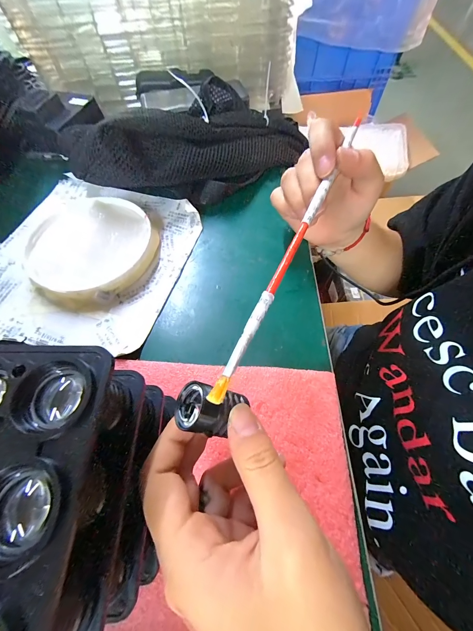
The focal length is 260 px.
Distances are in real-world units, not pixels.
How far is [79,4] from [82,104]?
3.75 inches

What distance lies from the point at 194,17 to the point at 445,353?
1.491 ft

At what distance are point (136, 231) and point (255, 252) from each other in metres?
0.124

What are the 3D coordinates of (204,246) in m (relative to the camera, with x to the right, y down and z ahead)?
(-0.033, -0.072, 0.270)

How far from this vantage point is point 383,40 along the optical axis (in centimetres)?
90.7

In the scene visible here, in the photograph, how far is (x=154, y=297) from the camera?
23.8 centimetres

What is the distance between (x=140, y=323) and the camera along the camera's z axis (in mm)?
226

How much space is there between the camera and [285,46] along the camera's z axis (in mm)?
335

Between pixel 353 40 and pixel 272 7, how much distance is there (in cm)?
93.4

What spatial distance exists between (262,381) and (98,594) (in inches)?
5.21

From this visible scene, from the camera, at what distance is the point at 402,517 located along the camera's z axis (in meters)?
0.237

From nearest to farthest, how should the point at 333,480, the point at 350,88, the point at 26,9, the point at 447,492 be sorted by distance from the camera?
the point at 333,480 → the point at 447,492 → the point at 26,9 → the point at 350,88

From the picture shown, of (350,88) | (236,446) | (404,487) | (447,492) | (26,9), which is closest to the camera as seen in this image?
(236,446)

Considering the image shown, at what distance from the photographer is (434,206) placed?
1.013 feet

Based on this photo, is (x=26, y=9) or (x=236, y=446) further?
(x=26, y=9)

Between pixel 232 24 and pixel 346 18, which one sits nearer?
pixel 232 24

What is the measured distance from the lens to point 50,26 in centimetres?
29.3

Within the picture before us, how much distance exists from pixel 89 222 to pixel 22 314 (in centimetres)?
11.1

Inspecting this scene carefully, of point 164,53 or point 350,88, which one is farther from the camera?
point 350,88

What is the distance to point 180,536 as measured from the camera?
100 mm

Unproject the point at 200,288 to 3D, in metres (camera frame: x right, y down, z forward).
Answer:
(-0.035, -0.026, 0.247)

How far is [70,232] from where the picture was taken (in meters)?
0.263

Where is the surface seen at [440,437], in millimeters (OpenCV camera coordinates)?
(168, 101, 211)
